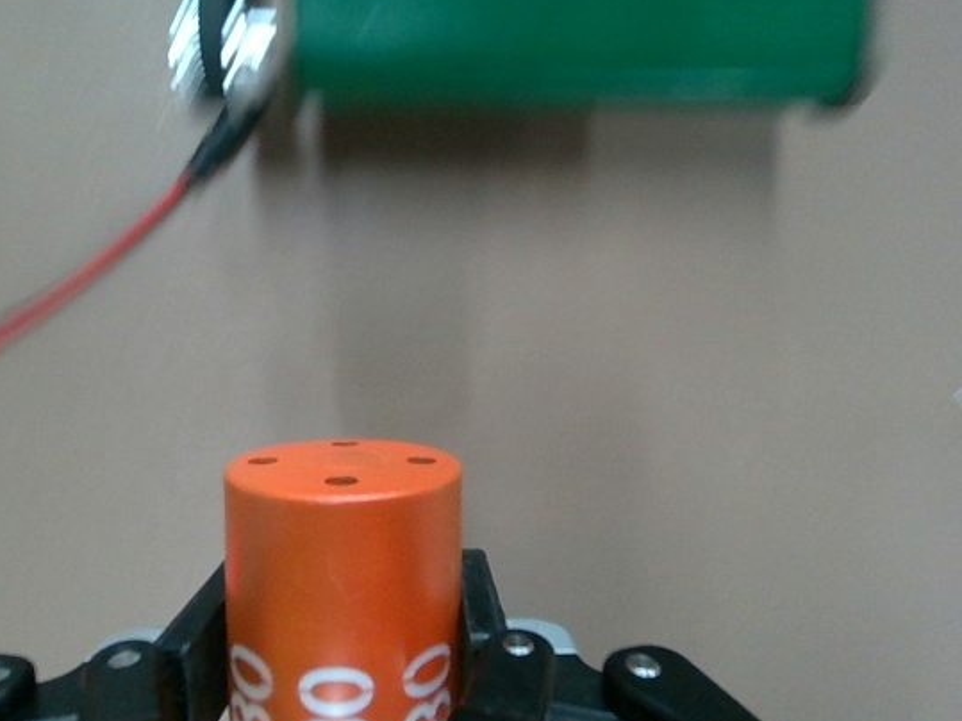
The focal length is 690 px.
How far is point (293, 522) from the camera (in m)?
0.110
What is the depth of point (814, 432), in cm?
26.2
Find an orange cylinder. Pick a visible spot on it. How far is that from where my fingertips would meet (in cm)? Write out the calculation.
Where the fingertips would meet: pixel (352, 588), depth ≈ 16.4 cm
Orange cylinder: pixel (345, 529), depth ≈ 11.0 cm
Ahead = object depth − fingertip depth = 11.0 − 16.4 = -5.4 cm
Right of the fingertips ≈ 0.2 cm
Down from the fingertips ≈ -3.0 cm
Straight-line distance = √(ahead² + right² + down²) = √((-5.4)² + 0.2² + (-3.0)²) = 6.2 cm
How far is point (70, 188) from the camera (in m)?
0.233
